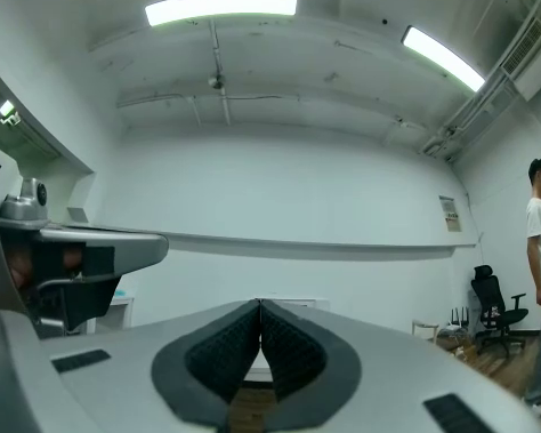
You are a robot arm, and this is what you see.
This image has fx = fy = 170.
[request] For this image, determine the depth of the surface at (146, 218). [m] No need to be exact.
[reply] 1.5 metres.
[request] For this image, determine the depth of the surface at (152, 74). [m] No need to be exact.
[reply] 1.4 metres.
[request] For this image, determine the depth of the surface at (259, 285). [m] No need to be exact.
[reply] 1.5 metres.
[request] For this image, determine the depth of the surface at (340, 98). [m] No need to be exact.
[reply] 1.7 metres.
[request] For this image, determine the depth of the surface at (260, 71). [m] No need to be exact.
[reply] 1.6 metres.
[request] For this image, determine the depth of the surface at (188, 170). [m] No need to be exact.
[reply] 1.7 metres.
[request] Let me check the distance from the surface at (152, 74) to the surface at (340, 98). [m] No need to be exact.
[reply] 2.2 metres.
